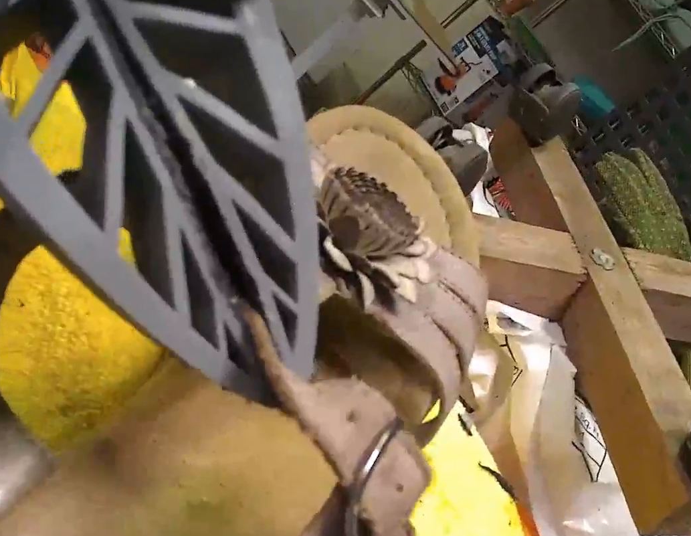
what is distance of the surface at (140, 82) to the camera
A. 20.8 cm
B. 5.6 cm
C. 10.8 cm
C.
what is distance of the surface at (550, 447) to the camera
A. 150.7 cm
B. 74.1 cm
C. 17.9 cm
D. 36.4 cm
D.
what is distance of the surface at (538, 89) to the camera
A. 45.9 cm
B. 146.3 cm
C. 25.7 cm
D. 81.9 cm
A.
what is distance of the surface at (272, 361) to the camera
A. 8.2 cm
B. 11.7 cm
B.
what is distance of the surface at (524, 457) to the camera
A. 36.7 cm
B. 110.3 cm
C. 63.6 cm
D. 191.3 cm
A.
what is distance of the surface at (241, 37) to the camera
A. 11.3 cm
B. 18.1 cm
A.
